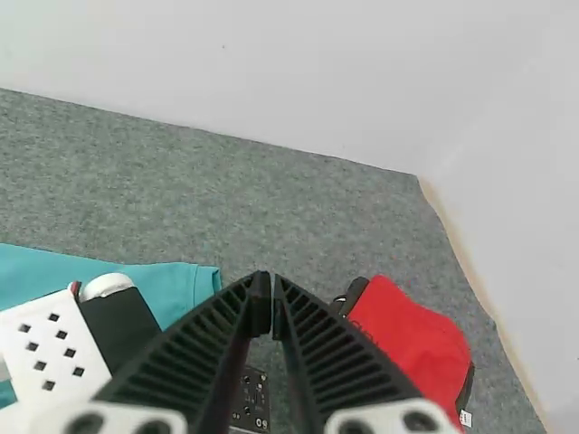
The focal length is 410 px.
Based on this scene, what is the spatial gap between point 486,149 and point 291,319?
0.627 m

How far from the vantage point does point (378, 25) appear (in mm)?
521

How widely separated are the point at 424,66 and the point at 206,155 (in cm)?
33.1

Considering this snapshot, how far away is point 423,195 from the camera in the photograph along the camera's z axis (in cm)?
72.0

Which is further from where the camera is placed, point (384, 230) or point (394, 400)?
point (384, 230)

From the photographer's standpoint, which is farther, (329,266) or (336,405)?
(329,266)

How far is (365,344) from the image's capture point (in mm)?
96

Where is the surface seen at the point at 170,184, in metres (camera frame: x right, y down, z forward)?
(-0.158, -0.040, 0.503)

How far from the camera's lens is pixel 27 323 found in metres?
0.159

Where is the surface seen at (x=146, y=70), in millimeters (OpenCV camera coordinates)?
(-193, -186, 519)

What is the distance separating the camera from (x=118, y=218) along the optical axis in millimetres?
443

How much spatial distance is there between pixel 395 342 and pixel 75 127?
0.451 meters

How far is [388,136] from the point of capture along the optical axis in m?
0.670

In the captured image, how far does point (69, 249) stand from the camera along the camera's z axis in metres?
0.398

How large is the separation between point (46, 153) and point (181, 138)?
165mm

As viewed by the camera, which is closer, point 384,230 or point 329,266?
point 329,266

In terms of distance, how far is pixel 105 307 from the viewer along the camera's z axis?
0.176 metres
